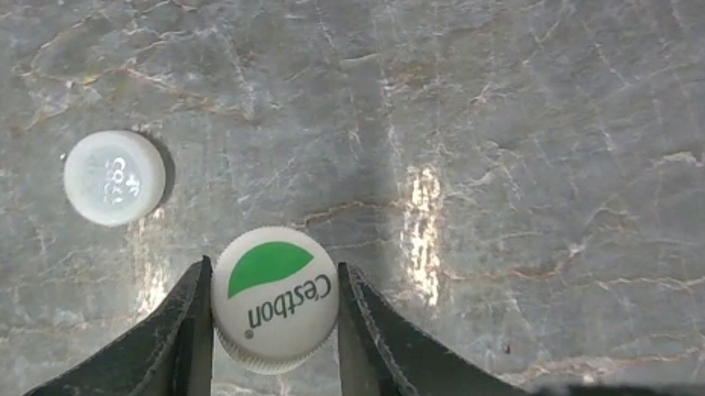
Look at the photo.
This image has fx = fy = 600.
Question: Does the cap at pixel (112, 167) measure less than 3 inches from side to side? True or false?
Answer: true

